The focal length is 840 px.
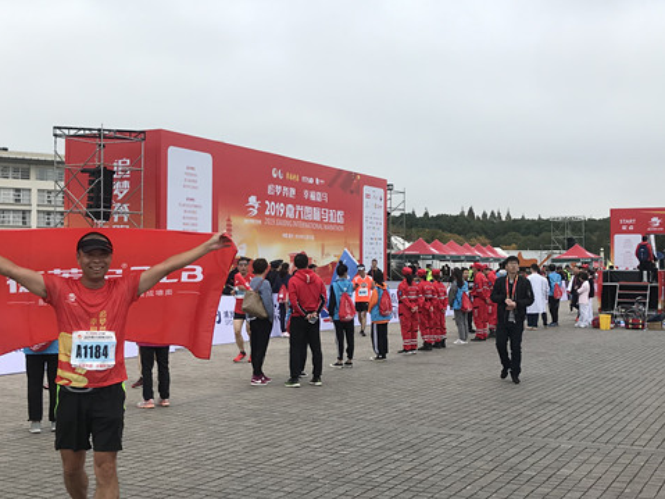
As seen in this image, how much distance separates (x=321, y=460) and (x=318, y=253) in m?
23.7

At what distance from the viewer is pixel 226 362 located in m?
15.6

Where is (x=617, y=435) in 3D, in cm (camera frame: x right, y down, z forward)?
(289, 189, 858)

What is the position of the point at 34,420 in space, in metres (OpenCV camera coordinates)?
(-3.14, 1.80, 8.94)

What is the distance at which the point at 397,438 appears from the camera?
8412 mm

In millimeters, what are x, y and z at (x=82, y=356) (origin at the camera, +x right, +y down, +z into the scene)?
(-1417, 606, 4811)

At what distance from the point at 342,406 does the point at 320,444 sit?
2.26 meters

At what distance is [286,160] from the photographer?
95.9 ft

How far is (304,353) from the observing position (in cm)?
1279

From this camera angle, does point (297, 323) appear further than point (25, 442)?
Yes

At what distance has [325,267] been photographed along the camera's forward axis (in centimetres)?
3073

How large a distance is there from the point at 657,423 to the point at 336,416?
3.56 meters

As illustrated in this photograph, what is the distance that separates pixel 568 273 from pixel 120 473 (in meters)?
40.0

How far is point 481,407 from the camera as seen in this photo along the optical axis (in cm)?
1029

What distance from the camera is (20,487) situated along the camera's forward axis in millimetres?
6599

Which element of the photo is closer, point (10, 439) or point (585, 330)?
point (10, 439)

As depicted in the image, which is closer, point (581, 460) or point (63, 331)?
point (63, 331)

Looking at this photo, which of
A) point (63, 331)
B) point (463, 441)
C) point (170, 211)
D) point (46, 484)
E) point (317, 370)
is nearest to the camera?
point (63, 331)

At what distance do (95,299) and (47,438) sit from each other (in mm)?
4198

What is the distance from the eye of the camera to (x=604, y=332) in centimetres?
2311

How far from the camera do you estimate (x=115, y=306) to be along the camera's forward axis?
4.95 m

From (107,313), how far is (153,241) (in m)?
2.29

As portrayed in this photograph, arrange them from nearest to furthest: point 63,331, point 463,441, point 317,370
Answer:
point 63,331 → point 463,441 → point 317,370
